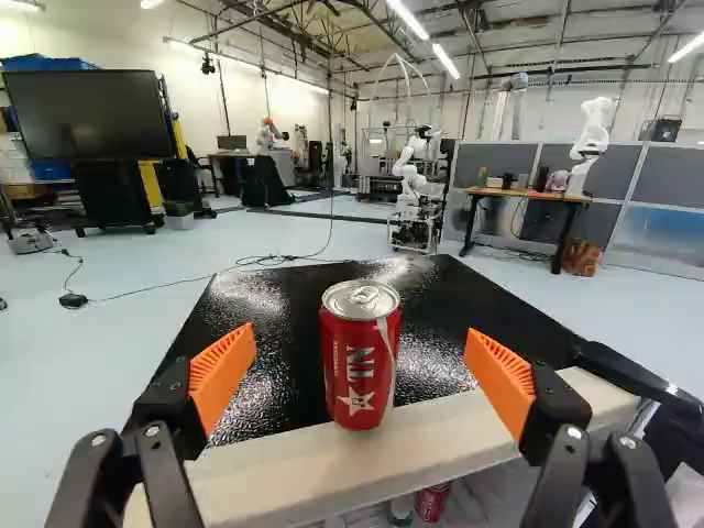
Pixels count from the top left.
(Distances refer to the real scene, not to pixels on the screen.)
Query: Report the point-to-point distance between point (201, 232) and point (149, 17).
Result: 14.3 feet.
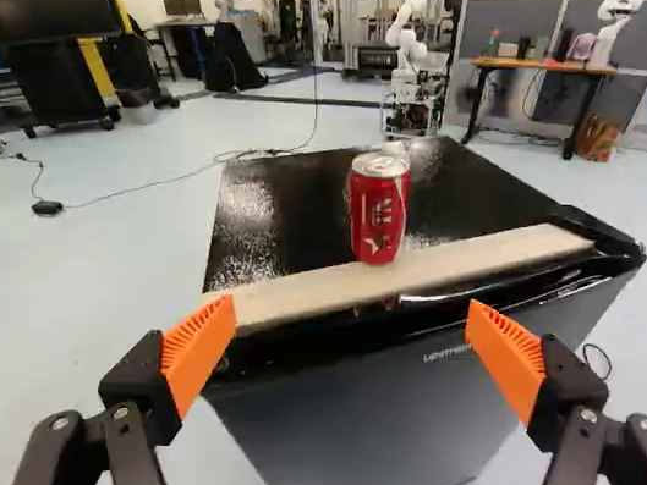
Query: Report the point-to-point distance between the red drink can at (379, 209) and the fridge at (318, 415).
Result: 0.7 feet.
